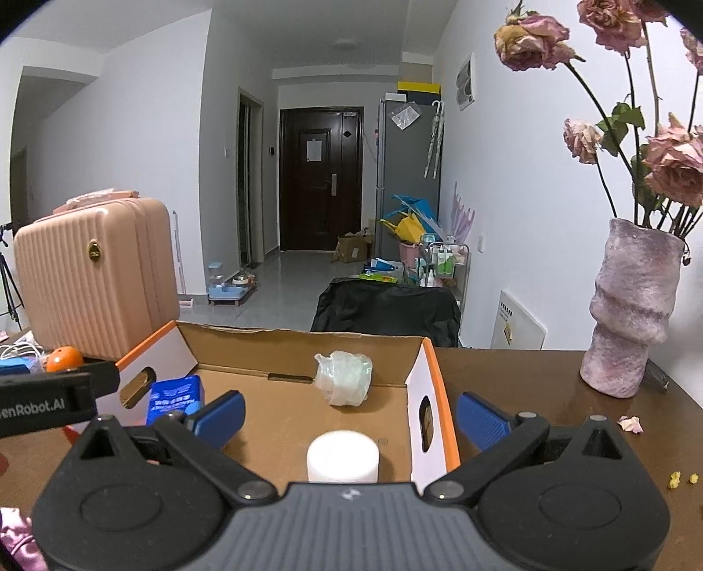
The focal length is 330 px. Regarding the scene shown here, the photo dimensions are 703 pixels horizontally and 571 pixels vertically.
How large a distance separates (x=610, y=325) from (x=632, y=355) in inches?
2.34

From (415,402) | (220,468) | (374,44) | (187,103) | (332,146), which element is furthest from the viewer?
(332,146)

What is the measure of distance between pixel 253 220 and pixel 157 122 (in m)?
1.780

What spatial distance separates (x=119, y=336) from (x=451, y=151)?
2.534m

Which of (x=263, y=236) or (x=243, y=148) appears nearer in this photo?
(x=243, y=148)

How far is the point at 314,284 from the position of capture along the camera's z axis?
333.6 centimetres

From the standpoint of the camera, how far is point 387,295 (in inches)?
45.56

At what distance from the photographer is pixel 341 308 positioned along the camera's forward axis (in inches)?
46.68

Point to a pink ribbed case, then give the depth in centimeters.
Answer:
[92,281], 34.3 centimeters

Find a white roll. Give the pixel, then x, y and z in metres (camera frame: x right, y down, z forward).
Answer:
[343,457], at (-0.008, 0.113, 0.248)

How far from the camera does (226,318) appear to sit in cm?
253.4

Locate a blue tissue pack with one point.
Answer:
[176,398]

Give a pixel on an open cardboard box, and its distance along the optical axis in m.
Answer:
(431,387), 0.299 m

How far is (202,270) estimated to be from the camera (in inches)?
103.66

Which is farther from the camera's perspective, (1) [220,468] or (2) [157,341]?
(2) [157,341]

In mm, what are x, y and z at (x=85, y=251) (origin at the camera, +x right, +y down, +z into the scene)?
(-362, -89, 326)

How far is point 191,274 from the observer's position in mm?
2644

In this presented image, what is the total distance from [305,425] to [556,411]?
30.7 centimetres

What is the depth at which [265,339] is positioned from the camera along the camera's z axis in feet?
1.292

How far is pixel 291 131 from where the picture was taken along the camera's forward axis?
13.398 ft

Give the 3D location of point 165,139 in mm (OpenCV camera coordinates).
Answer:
(-1589, -1514, 2144)
